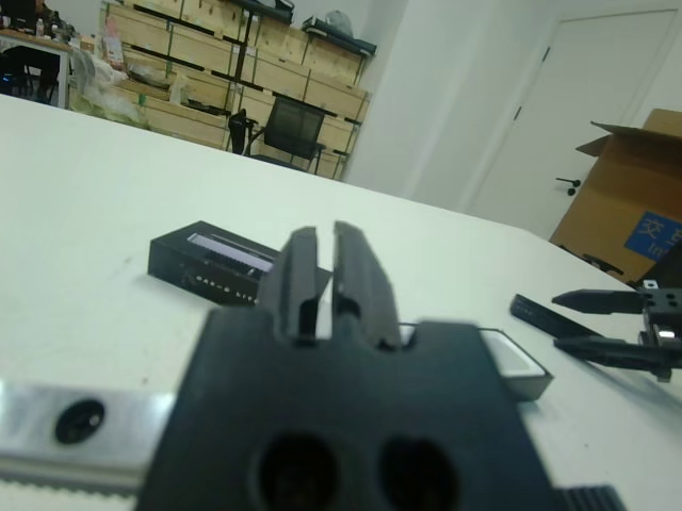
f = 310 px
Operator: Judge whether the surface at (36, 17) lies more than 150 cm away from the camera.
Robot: Yep
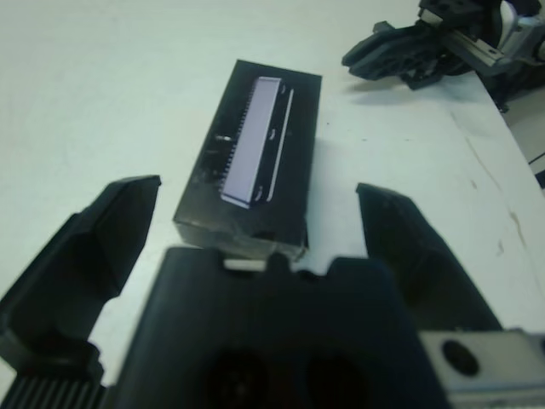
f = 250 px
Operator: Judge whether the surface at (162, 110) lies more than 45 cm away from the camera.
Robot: Nope
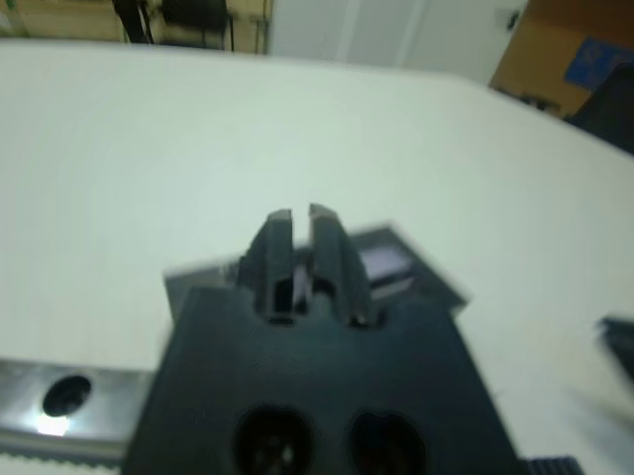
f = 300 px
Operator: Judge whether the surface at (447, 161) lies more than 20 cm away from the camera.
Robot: Yep
